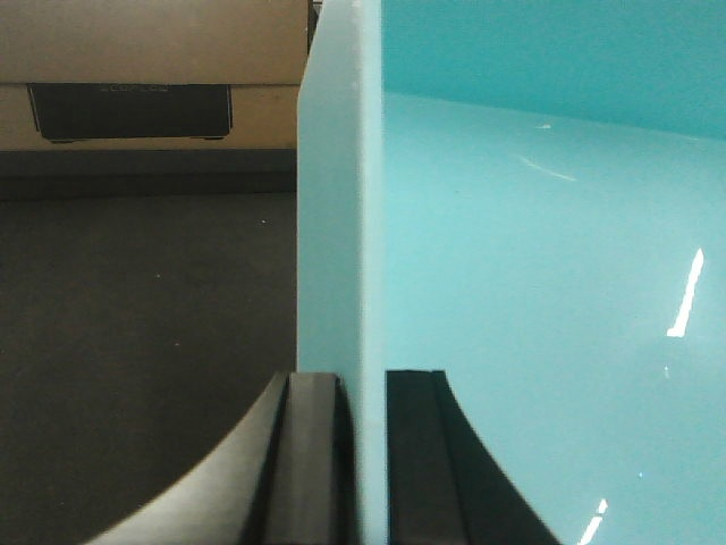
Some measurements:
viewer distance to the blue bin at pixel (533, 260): 9.0 in
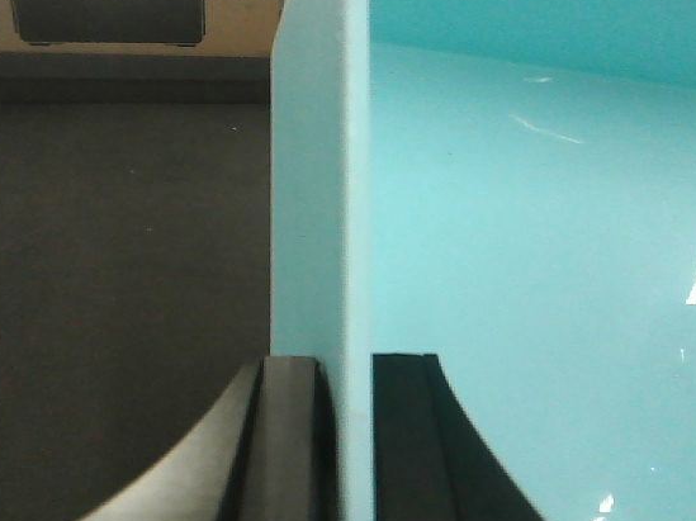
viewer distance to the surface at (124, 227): 27.5 in
